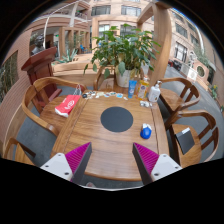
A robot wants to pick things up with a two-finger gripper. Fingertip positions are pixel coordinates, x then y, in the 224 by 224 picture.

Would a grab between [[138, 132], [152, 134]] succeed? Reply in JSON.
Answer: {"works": true}

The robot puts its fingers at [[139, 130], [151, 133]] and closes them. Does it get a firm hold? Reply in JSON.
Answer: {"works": true}

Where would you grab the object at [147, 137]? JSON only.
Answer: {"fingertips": [[139, 130], [151, 133]]}

